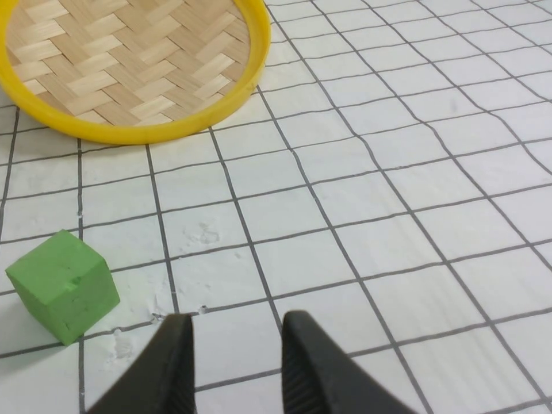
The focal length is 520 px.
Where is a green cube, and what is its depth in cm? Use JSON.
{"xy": [59, 276], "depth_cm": 22.9}
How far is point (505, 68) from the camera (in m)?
0.40
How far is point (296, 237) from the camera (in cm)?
28.6
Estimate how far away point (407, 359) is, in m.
0.23
